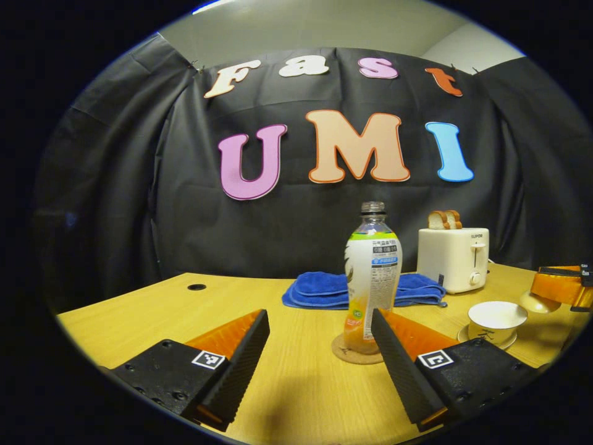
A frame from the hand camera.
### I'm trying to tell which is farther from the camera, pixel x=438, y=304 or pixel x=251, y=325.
It would be pixel x=438, y=304.

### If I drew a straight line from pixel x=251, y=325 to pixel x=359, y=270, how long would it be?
The distance is about 11.6 centimeters.

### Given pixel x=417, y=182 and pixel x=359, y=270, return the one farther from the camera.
Pixel x=417, y=182 is the farther one.

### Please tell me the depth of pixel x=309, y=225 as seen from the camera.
Around 63.8 centimeters.

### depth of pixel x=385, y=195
60.2 centimeters.

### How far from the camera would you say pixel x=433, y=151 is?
Pixel x=433, y=151 sits about 57.5 centimeters away.

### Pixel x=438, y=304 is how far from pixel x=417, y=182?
Roughly 49.0 centimeters.

